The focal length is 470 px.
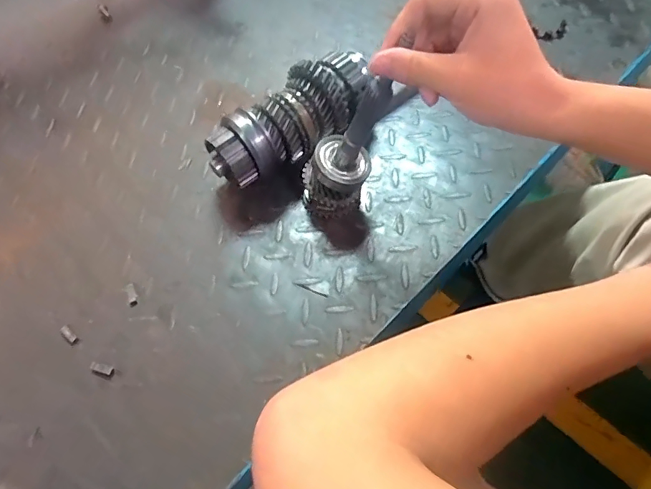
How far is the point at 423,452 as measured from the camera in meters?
0.200

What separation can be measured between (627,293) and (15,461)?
16.98 inches

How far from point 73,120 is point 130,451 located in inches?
15.00

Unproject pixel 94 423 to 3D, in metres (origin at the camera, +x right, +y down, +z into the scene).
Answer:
(-0.171, 0.133, 0.346)

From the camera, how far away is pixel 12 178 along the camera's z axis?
0.489 metres

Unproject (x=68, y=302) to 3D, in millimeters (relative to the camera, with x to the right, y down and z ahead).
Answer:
(-223, 50, 405)

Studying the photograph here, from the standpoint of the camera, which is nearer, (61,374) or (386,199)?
(61,374)

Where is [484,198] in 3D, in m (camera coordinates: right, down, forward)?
(0.149, -0.043, 0.437)

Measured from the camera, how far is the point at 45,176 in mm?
485

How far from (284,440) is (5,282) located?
0.349m

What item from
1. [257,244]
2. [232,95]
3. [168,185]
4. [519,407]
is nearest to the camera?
[519,407]

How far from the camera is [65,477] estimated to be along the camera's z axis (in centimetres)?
32.6

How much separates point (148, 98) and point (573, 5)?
1.749 feet

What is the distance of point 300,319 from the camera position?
38.1 cm

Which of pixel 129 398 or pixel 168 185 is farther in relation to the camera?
pixel 168 185

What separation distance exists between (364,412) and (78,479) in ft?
0.793

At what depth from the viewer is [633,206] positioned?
40.7 centimetres

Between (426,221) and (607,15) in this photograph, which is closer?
(426,221)

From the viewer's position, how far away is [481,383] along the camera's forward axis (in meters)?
0.227

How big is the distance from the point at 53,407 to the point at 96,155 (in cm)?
26.2

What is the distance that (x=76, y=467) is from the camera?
1.077 ft

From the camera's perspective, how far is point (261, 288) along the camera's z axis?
399 millimetres

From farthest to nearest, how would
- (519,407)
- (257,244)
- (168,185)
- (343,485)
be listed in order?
1. (168,185)
2. (257,244)
3. (519,407)
4. (343,485)
